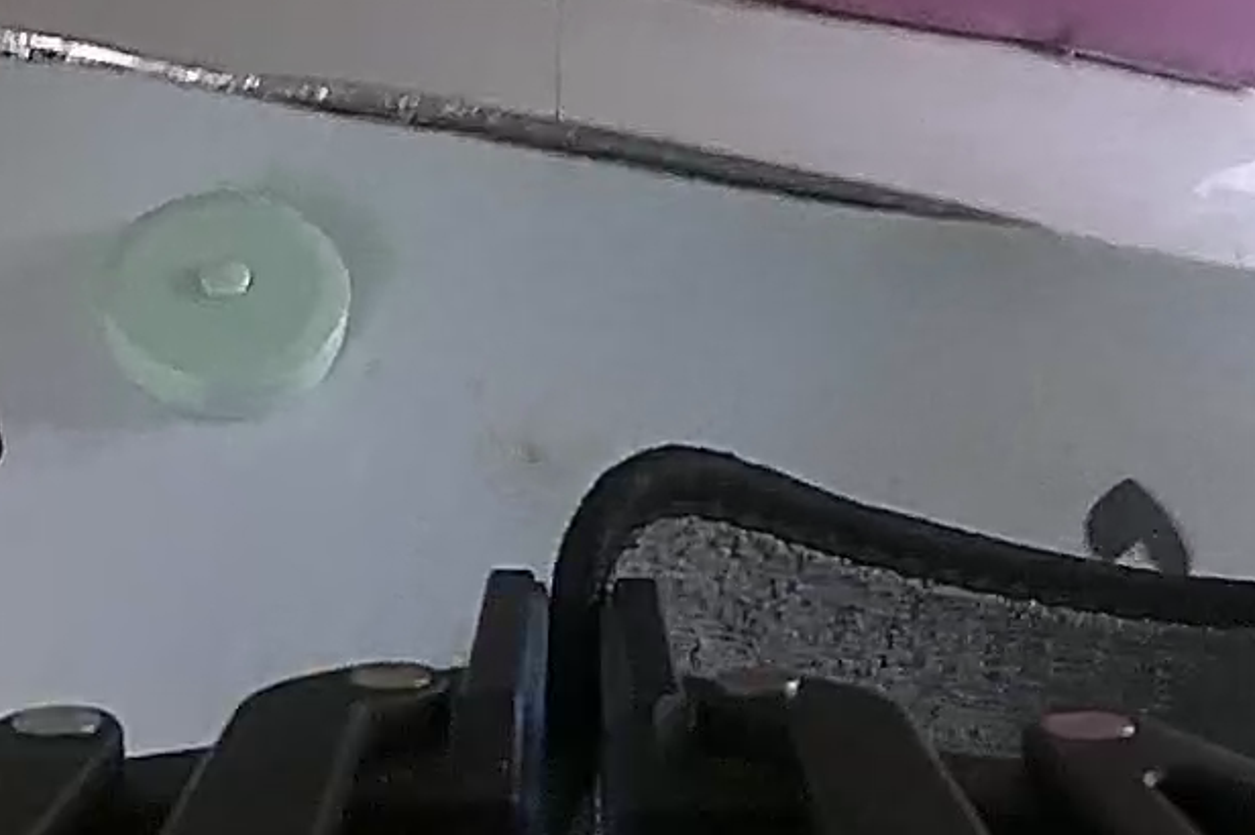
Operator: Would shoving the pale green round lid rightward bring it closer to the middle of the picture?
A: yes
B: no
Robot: A
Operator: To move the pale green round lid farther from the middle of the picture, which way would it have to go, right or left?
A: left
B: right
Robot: A
